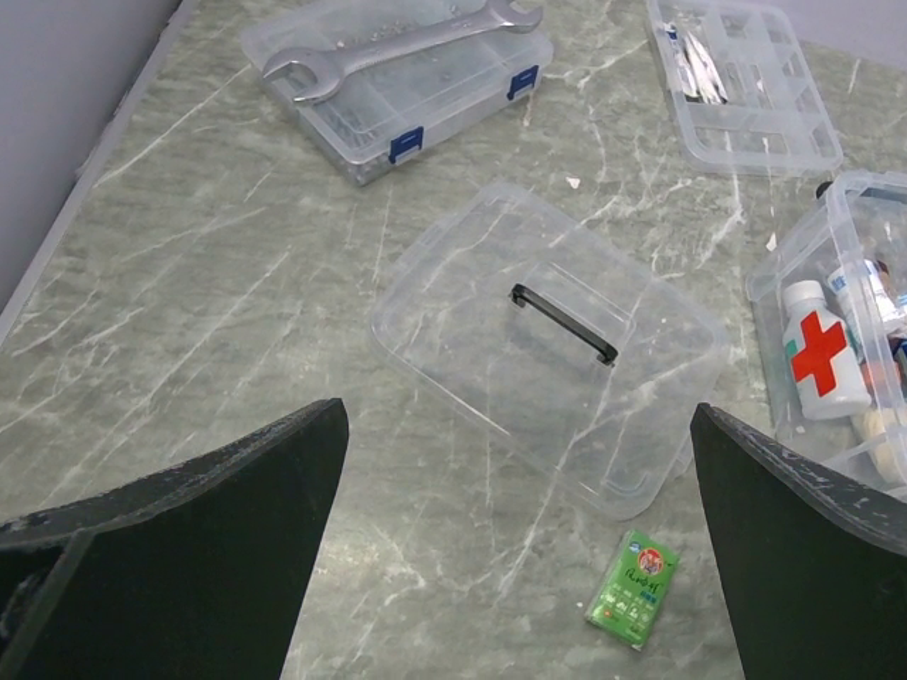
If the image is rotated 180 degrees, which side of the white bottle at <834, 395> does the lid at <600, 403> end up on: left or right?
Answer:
right
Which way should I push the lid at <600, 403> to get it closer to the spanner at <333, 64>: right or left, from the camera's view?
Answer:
left
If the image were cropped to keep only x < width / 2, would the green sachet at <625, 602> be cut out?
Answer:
yes
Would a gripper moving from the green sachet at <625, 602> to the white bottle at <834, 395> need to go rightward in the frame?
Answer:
yes
